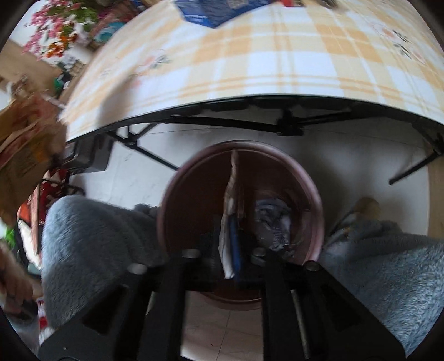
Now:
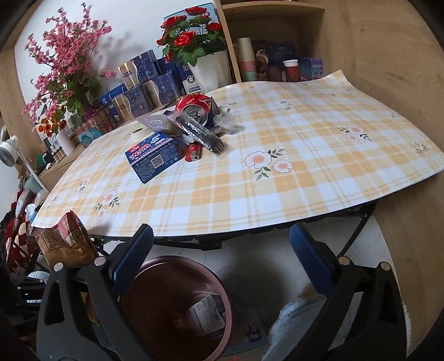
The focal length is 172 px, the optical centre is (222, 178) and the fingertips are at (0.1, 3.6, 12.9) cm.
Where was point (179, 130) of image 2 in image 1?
out of view
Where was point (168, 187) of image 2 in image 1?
[268, 28]
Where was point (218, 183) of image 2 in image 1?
[354, 37]
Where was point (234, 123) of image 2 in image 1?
out of view
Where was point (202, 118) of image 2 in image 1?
out of view
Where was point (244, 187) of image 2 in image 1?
[392, 56]
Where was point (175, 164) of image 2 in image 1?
[264, 8]
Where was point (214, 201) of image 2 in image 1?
[364, 57]
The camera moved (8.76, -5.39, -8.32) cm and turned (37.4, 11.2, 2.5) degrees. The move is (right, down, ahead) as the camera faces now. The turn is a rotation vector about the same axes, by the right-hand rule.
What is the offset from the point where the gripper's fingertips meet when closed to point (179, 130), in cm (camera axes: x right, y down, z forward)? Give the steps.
In image 1: out of view, so can't triangulate
Estimated depth: about 29.1 cm
Right of the camera: about -7.7 cm
Down from the camera: about -8.6 cm
Offset = (right, down, depth) - fingertips = (-7.7, -8.6, 29.1) - (0.1, 3.6, 12.9) = (-7.8, -12.2, 16.2) cm
Between the fingers? no
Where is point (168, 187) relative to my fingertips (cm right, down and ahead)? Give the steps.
In image 1: (268, 28)
Lens distortion: too large to triangulate
Estimated depth: about 24.3 cm
Right of the camera: about -7.9 cm
Down from the camera: about 1.4 cm
Offset = (right, down, depth) - fingertips = (-7.9, 1.4, 24.3) - (0.1, 3.6, 12.9) = (-8.0, -2.2, 11.4) cm
Between the fingers? no
